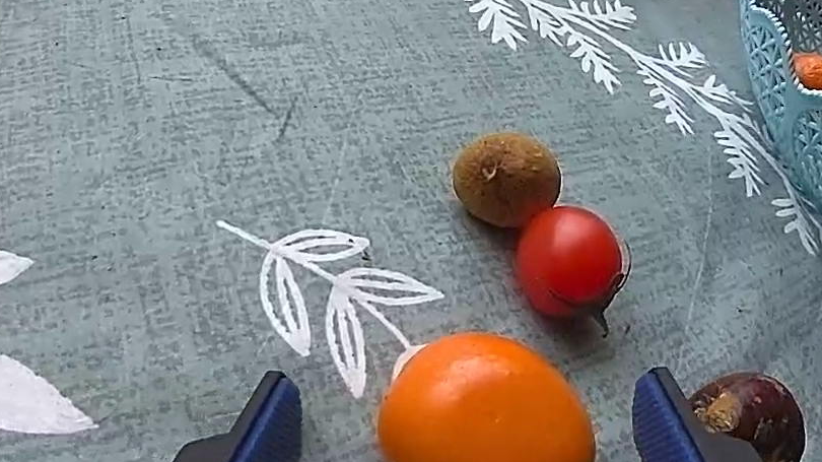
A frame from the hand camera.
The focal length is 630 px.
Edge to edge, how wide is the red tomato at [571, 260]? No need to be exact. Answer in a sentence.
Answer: That'd be about 27 mm.
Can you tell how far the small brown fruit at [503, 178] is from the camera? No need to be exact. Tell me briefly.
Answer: Looks like 159 mm.
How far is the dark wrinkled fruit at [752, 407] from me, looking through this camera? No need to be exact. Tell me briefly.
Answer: Somewhere near 124 mm.
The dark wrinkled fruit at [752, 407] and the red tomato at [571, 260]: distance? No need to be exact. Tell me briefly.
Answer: ~55 mm
